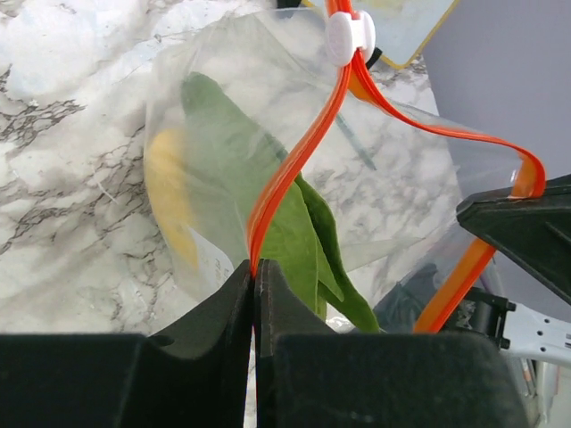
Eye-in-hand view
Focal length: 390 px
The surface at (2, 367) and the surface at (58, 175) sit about 13.0 inches from each other.
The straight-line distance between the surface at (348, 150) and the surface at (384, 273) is 7.5 inches.
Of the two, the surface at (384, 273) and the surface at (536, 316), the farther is the surface at (384, 273).
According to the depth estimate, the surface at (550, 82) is 23.7 inches from the camera.
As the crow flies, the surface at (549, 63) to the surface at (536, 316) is 15.2 inches.
